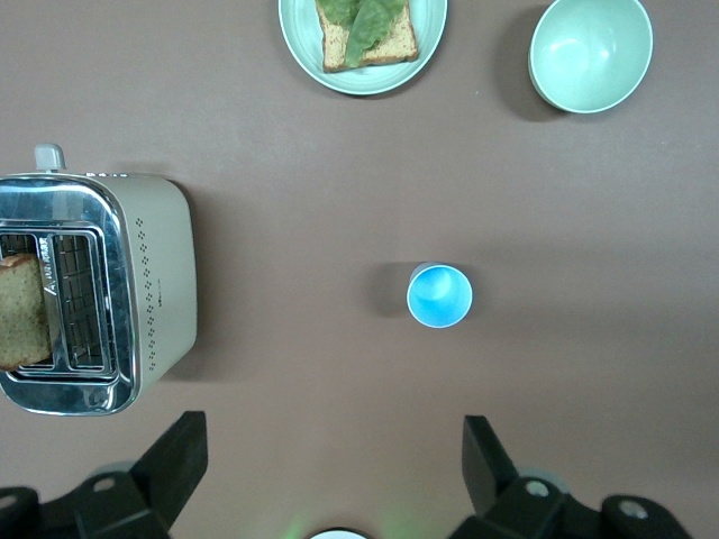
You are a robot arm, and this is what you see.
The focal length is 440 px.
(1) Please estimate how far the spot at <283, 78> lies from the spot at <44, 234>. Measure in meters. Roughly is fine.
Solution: 0.32 m
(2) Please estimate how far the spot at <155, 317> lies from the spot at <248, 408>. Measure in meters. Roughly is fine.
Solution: 0.23 m
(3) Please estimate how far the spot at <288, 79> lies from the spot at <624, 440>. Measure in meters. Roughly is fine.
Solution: 0.70 m
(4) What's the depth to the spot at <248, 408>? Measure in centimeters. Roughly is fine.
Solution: 64 cm
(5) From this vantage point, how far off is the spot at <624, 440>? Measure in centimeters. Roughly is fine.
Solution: 64 cm
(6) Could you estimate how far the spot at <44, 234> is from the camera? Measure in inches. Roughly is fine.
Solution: 16 in
